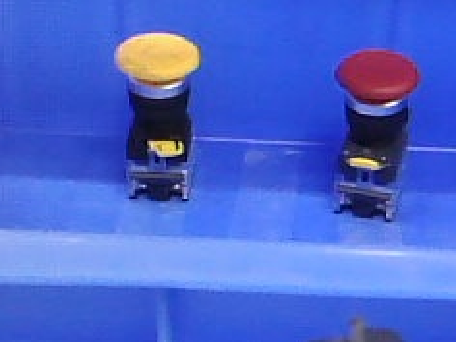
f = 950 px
Question: Within the frame, could more equal-width items be lined up side by side to the left of the red cap at 375,74 than to its right?
Answer: yes

Question: If this photo were rotated 360 degrees, which side would the red cap at 375,74 be on, right or left?
Answer: right

